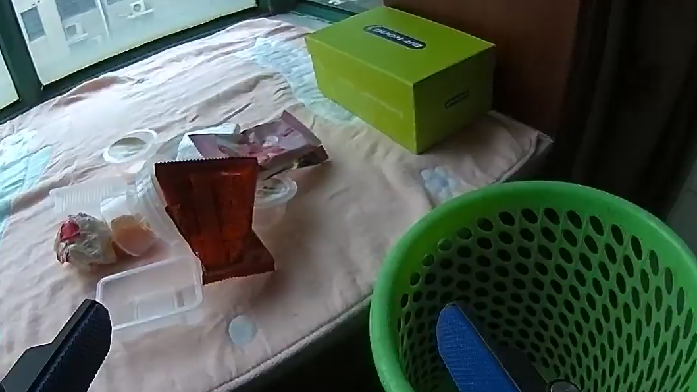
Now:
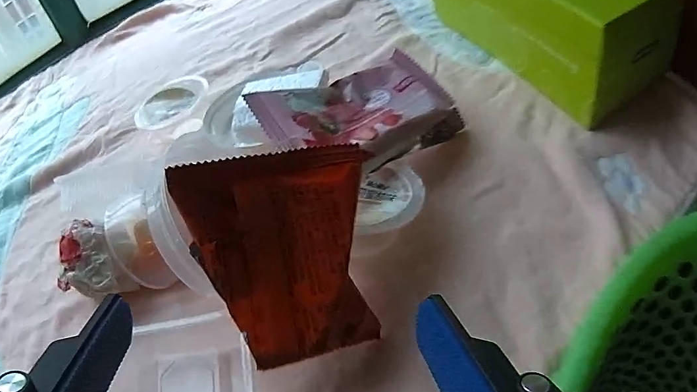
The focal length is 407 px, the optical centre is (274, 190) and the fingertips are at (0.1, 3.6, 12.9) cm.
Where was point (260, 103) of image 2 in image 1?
[198, 140]
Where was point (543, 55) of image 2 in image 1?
[382, 109]
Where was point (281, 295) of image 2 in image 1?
[216, 233]
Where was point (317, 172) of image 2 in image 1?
[234, 170]
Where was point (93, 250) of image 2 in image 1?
[88, 231]
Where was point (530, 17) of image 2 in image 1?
[372, 85]
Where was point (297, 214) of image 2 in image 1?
[223, 191]
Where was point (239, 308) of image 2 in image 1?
[193, 240]
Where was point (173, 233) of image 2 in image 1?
[155, 202]
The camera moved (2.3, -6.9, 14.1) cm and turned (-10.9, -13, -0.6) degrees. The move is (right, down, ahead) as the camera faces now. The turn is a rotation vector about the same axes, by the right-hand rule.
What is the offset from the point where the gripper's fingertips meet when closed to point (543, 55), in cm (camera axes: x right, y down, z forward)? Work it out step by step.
Match in image 1: (382, 109)
Lens distortion: too large to triangulate
Depth by eye ≈ 23.2 cm
Right of the camera ≈ 19.2 cm
Down from the camera ≈ -9.6 cm
From the fingertips = (right, down, depth) - fingertips = (19.2, -9.6, 23.2) - (0.1, 3.6, 12.9) = (19.1, -13.2, 10.3) cm
Between the fingers? no
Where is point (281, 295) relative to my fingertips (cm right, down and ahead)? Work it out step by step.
Match in image 1: (216, 233)
Lens distortion: small
Corrected for the turn = (216, 233) rotated by (10.9, 13, 0.6) degrees = (309, 155)
Shift in y = 155 - 295 = -140 px
Pixels from centre = 155 - 190 = -35 px
Depth = (focal length * move down - pixels from centre * move ahead) / shift = (407 * (-6.9) - (-35) * 14.1) / (-140) = (-2808.3 - (-493.5)) / (-140) = -2314.8 / (-140) = 16.5 cm
Right of the camera = (x - centre x) * depth / focal length = (281 - 274) * 16.5 / 407 = 0.3 cm
Down from the camera = (y - centre y) * depth / focal length = (295 - 190) * 16.5 / 407 = 4.3 cm
From the fingertips = (right, down, depth) - fingertips = (0.3, 4.3, 16.5) - (0.1, 3.6, 12.9) = (0.2, 0.7, 3.6) cm
Between the fingers? no
